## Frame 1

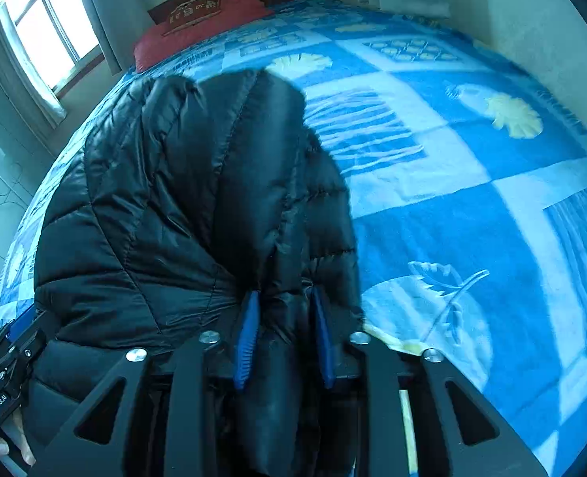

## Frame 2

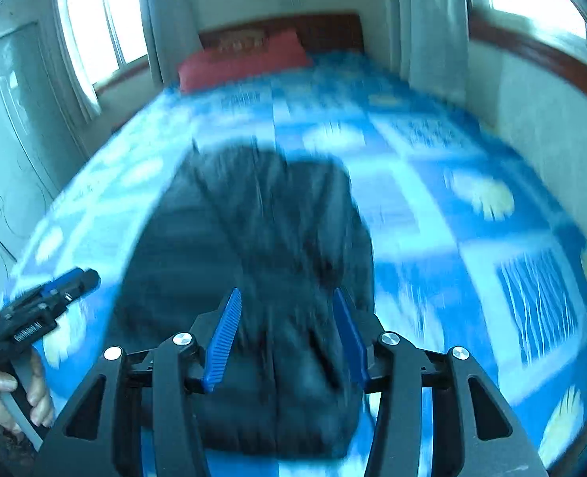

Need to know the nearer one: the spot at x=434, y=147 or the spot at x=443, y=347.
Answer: The spot at x=443, y=347
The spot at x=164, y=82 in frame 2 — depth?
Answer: Roughly 1.365 m
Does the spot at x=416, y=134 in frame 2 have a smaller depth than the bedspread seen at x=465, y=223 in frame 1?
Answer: No
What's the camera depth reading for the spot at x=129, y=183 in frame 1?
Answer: Roughly 0.124 m
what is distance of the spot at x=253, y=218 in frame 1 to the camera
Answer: Roughly 0.118 m
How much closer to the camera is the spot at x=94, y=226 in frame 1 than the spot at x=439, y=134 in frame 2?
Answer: 0.355 m
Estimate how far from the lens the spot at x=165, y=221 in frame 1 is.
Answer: Roughly 0.129 m
